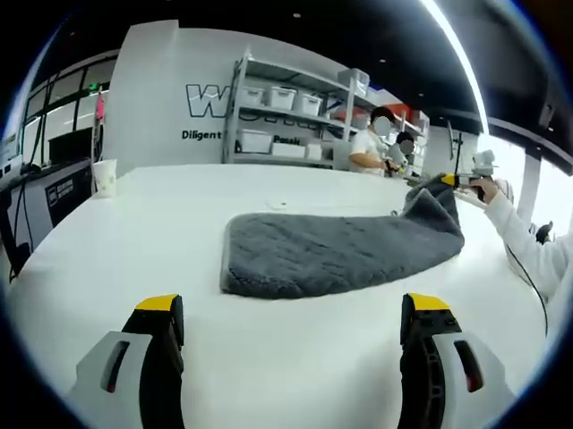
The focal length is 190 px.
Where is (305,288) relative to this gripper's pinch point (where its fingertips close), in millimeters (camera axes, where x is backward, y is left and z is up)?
(-33, -17, -14)

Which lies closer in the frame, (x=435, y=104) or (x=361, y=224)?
(x=361, y=224)

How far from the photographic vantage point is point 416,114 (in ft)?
12.217

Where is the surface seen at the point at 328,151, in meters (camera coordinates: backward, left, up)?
(-2.768, -0.589, 0.966)

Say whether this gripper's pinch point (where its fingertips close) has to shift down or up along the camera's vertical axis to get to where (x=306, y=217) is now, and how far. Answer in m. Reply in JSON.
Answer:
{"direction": "up", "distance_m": 0.045}

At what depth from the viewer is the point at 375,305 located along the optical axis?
0.150 meters

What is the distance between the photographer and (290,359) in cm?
9.7

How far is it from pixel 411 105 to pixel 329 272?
5.550m

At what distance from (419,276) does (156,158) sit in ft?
8.548

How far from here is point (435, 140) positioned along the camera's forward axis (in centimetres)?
418.3

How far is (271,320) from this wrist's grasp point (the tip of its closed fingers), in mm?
33

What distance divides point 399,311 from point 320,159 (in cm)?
258.4

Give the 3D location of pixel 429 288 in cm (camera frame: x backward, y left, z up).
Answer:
(-17.0, -16.8, -8.9)

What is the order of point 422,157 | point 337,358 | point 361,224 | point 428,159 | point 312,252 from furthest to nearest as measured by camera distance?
point 428,159 → point 422,157 → point 361,224 → point 312,252 → point 337,358

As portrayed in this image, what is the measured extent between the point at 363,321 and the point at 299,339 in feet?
0.191

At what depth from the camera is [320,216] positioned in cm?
31.9

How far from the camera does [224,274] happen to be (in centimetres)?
14.9

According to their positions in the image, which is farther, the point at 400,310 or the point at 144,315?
the point at 400,310

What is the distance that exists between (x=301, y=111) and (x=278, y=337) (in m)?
2.315

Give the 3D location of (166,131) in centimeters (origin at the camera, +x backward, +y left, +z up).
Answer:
(-182.8, 153.8, 102.7)

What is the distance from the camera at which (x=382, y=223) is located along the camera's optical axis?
33.5cm

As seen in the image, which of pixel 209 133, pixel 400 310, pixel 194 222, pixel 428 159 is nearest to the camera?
pixel 400 310

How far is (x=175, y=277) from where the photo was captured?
0.491 feet

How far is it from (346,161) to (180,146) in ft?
6.481

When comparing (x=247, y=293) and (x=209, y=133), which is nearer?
(x=247, y=293)

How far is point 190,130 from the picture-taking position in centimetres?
200.0

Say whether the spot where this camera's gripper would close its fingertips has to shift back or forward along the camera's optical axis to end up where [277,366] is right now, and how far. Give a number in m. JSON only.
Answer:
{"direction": "back", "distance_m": 0.034}
